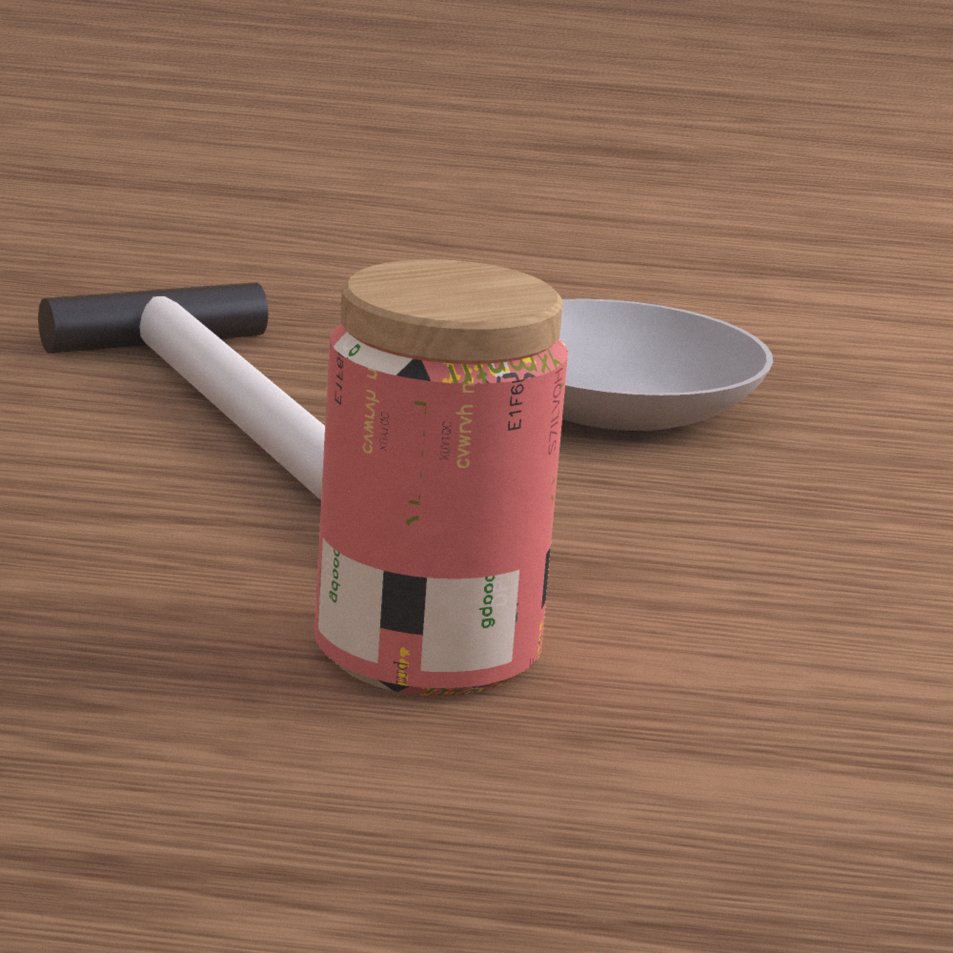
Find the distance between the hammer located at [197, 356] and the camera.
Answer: The camera is 1137 millimetres from the hammer located at [197, 356].
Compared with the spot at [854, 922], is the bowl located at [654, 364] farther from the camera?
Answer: Yes
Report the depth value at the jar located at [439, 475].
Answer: 836 millimetres, roughly.
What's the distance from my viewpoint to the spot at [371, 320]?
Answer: Depth: 831 millimetres.
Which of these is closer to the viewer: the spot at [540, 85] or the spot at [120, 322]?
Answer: The spot at [120, 322], it seems.
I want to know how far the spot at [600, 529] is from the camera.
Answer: Depth: 1030 millimetres.
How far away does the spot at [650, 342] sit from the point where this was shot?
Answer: It's 1222 millimetres away.
